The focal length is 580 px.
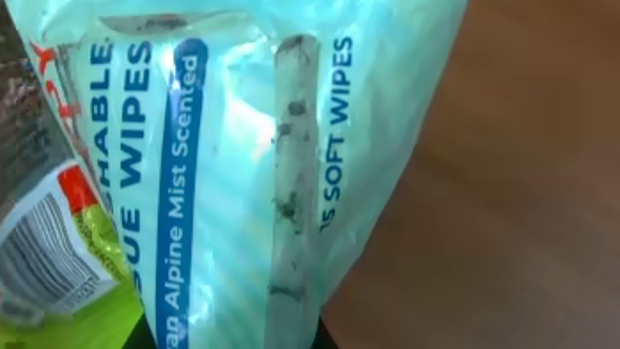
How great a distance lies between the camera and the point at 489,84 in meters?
0.199

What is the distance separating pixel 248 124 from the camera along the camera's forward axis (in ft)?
0.217

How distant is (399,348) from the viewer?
0.216m

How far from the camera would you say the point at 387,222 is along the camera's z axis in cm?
20.8

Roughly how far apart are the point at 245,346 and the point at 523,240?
162mm

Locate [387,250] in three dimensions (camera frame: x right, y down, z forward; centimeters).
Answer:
(2.6, 2.6, 21.0)

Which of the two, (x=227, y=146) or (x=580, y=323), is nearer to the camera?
(x=227, y=146)

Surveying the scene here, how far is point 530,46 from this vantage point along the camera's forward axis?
197mm

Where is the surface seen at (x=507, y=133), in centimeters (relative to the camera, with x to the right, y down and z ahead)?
(6.6, -1.4, 20.2)

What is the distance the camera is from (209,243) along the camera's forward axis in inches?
2.62

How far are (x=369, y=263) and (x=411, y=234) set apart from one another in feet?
0.059

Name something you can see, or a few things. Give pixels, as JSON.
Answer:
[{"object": "wipes pack", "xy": [261, 107]}]

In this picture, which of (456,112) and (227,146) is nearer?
(227,146)

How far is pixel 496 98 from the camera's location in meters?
0.200

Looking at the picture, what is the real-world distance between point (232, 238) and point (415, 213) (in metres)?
0.148

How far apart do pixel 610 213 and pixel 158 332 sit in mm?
182

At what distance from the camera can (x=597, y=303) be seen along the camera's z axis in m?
0.212
